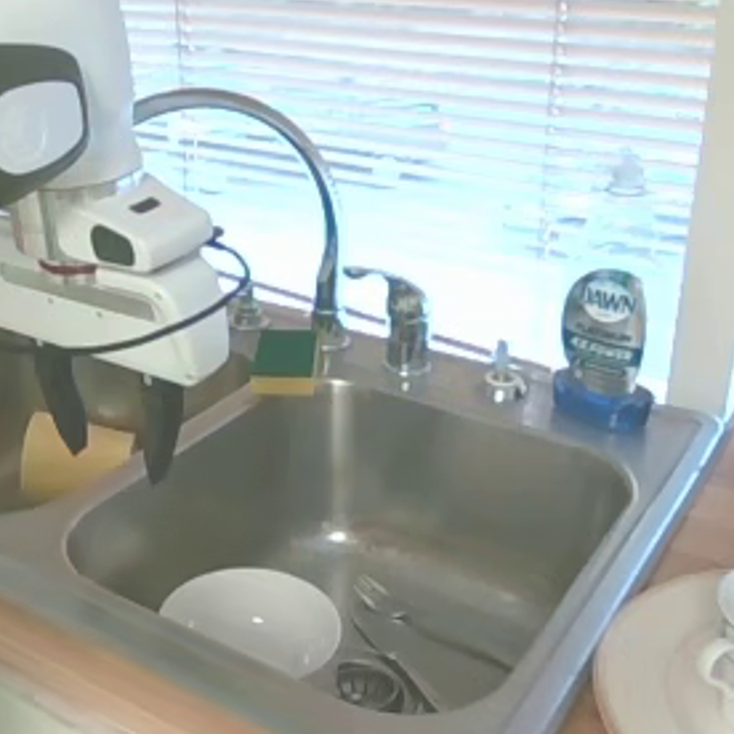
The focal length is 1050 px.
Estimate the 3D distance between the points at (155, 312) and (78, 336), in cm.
8.1
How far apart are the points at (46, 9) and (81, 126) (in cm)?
6.4
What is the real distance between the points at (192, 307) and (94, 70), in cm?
14.7
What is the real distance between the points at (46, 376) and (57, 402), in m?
0.021
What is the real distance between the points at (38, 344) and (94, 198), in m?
0.155
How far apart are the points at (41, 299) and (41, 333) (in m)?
0.029
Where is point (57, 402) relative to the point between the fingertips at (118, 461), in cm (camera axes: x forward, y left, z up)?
-0.4, 4.3, 4.3
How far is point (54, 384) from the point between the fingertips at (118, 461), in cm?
7.2
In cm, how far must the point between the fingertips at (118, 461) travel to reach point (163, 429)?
7.4
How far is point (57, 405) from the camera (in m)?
0.756
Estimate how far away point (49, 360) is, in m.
0.738
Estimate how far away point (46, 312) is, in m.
0.705
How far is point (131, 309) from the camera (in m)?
0.656
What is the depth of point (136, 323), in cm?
65.4
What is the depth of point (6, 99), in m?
0.526
